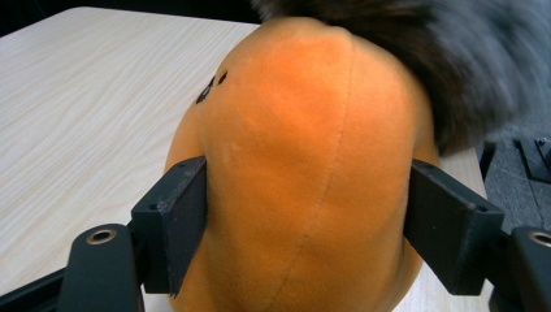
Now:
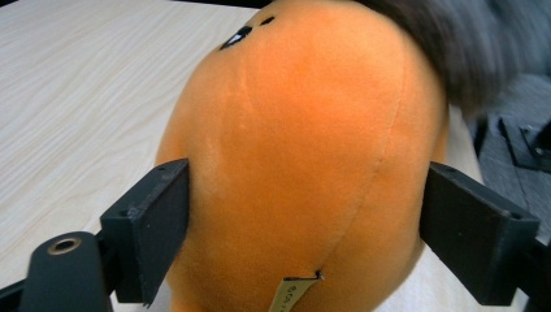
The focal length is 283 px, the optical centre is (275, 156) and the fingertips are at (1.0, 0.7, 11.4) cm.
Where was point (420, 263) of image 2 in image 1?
[421, 276]
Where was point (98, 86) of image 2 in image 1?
[125, 101]
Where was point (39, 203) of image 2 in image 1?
[76, 213]
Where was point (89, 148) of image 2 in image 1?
[118, 162]
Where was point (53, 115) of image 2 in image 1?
[86, 129]
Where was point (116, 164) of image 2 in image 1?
[143, 178]
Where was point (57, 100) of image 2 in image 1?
[89, 115]
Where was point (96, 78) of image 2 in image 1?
[124, 94]
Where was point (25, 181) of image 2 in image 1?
[63, 192]
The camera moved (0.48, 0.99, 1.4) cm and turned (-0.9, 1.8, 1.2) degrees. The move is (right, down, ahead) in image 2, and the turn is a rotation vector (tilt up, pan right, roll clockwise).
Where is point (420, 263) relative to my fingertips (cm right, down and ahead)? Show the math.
Match in image 1: (421, 276)
Lens distortion: small
Corrected for the turn = (421, 276) rotated by (0.9, -1.8, -1.2) degrees = (411, 266)
Shift in x = 411 − 420 = -9 px, too small to triangulate
Depth ≈ 14.6 cm
Right of the camera = (x − centre x) × depth / focal length = (420 − 275) × 14.6 / 283 = 7.5 cm
Down from the camera = (y − centre y) × depth / focal length = (263 − 156) × 14.6 / 283 = 5.5 cm
Offset = (right, down, depth) − fingertips = (7.5, 5.5, 14.6) − (1.0, 0.7, 11.4) = (6.5, 4.8, 3.2) cm
Between the fingers? no
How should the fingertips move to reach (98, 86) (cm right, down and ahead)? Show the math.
Match in image 1: (125, 101)
Lens distortion: small
Corrected for the turn = (125, 101) rotated by (0.9, -1.8, -1.2) degrees = (112, 99)
Shift in x = 112 − 98 = 14 px
Pixels from centre = 112 − 275 = -163 px
Depth = (focal length × move right − pixels from centre × move ahead) / shift = (283 × 0.48 − (-163) × 1.4) / 14 = (135.84 − (-228.2)) / 14 = 364.04 / 14 = 26.0 cm
Right of the camera ≈ -16.5 cm
Down from the camera ≈ -6.5 cm
Offset = (right, down, depth) − fingertips = (-16.5, -6.5, 26.0) − (1.0, 0.7, 11.4) = (-17.5, -7.2, 14.6) cm
Between the fingers? no
